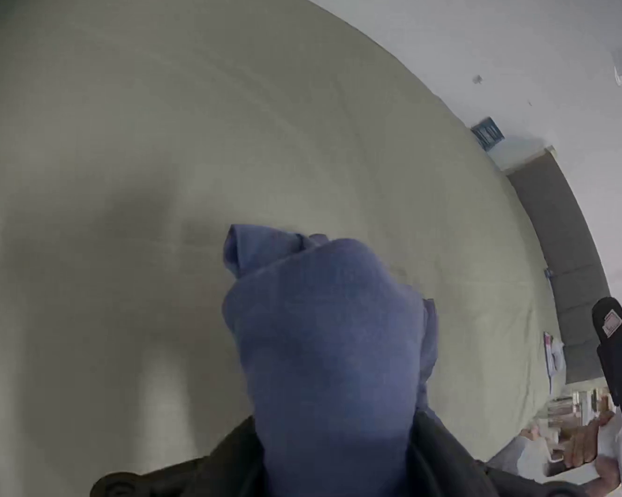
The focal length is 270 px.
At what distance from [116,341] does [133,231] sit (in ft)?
0.222

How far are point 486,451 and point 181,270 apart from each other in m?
0.468

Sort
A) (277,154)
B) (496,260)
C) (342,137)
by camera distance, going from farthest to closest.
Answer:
(496,260) > (342,137) > (277,154)

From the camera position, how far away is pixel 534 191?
39.19 inches

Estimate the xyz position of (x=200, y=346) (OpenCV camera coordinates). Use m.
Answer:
(-0.068, 0.057, 0.146)

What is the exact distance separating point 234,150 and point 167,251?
0.346 feet

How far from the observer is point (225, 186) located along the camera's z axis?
0.198 m

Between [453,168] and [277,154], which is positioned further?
[453,168]

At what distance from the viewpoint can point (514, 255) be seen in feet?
2.068

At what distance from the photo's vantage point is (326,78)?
0.363 metres

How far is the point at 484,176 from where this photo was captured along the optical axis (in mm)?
750

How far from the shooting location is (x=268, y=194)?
217mm

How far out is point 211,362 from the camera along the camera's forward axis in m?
0.145

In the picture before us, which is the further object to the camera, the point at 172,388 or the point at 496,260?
the point at 496,260

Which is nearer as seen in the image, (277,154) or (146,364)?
(146,364)

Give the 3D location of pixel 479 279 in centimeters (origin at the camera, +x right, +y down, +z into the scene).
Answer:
(29.7, 4.8, 40.6)

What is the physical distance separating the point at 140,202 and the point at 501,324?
1.880 feet

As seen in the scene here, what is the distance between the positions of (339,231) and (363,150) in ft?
0.475

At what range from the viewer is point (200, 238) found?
0.173m

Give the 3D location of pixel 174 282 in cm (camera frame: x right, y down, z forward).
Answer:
(-8.5, 1.9, 15.3)

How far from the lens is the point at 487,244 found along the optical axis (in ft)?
1.637

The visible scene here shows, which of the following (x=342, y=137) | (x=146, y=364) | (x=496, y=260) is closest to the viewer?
(x=146, y=364)

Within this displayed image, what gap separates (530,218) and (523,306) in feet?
2.384
